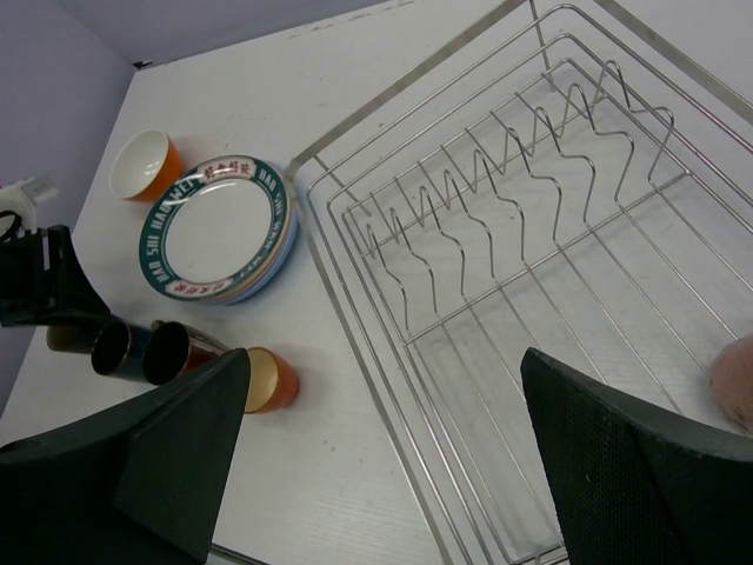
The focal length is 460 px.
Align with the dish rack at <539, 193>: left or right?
right
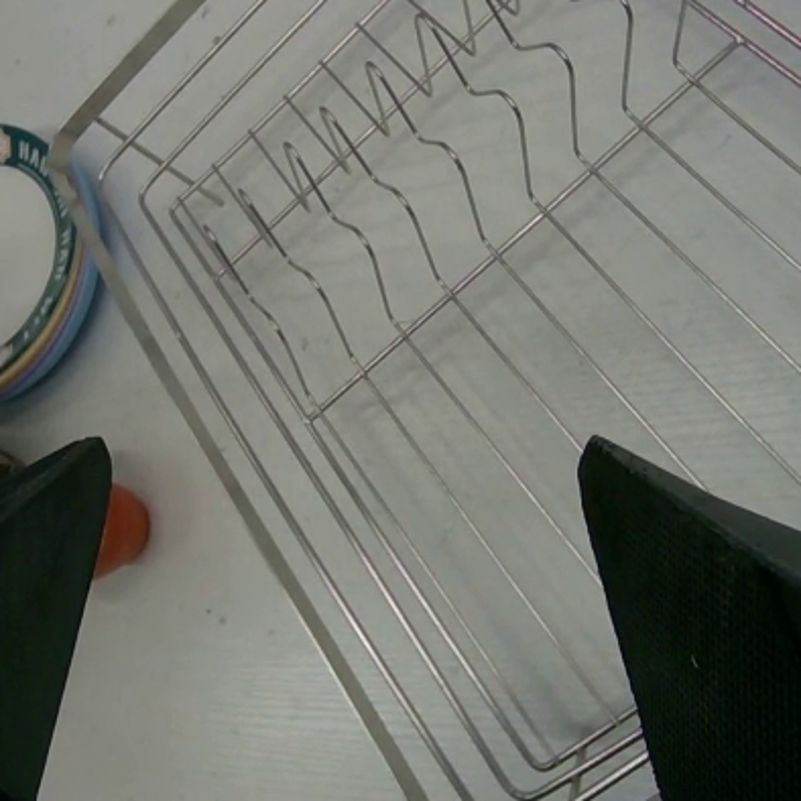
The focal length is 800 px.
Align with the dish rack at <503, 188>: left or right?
right
